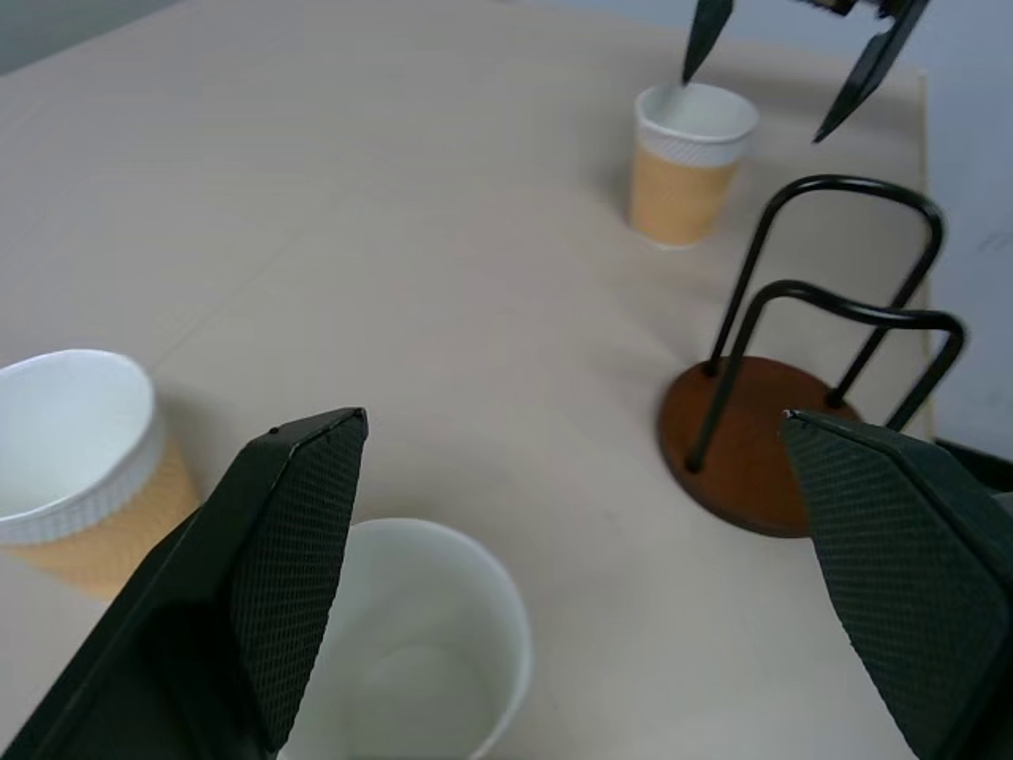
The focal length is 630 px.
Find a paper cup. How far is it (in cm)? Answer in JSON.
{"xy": [97, 486], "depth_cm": 20.1}
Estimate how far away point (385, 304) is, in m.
0.380
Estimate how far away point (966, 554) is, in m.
0.063
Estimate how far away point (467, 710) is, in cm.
23.0
